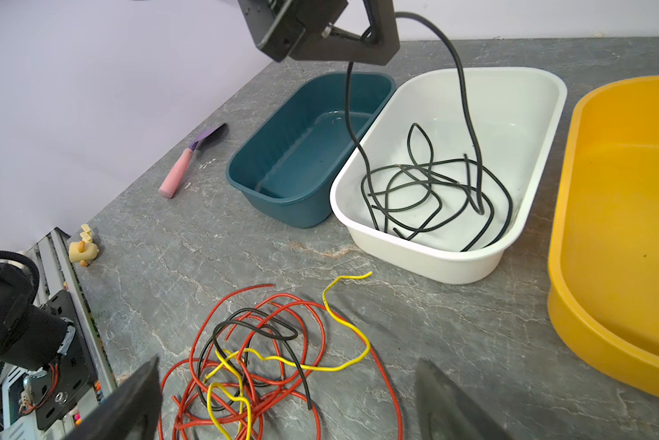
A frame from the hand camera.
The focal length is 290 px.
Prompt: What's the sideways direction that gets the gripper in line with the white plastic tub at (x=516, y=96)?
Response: Right

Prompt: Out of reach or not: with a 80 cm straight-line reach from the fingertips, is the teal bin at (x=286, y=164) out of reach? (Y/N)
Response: N

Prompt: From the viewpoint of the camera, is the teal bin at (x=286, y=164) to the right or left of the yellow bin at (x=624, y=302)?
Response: Left

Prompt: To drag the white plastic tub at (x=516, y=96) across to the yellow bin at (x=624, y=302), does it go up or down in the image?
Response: Down

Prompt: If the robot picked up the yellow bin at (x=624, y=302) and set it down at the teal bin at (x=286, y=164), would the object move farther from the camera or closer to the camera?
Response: Farther

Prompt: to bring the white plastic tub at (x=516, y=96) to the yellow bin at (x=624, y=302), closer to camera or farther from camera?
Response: Closer

